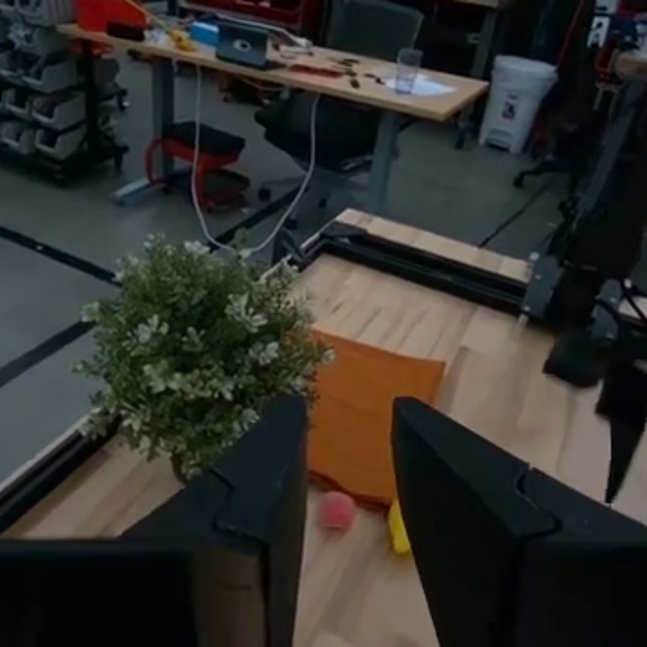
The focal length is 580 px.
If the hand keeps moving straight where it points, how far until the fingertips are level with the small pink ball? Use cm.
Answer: 31.7
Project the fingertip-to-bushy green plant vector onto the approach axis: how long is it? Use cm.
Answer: 27.7
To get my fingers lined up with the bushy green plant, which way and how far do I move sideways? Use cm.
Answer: 7.3 to the left
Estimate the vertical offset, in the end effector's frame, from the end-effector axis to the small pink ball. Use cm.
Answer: 25.3 down
